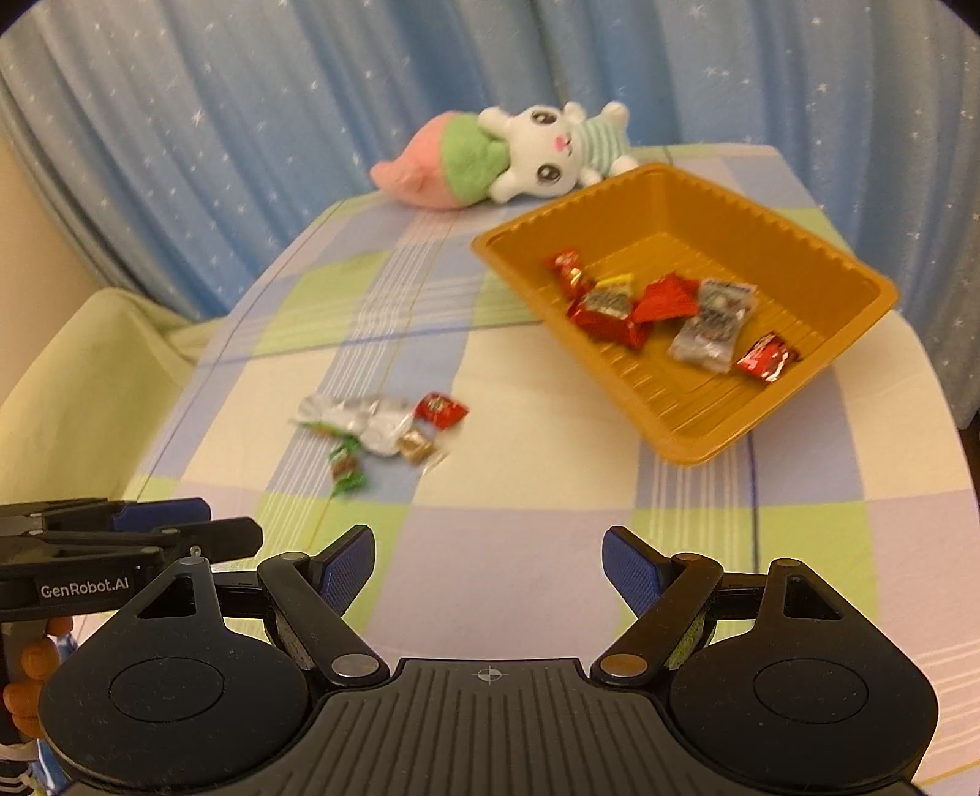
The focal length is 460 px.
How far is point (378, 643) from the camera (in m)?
0.250
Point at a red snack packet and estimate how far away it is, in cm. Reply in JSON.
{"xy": [437, 407], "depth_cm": 33.6}
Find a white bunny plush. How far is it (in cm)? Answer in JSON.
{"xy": [559, 150], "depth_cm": 47.0}
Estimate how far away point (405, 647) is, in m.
0.244
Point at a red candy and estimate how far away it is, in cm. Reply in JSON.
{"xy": [672, 297], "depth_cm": 30.7}
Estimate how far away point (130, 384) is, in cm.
105.2
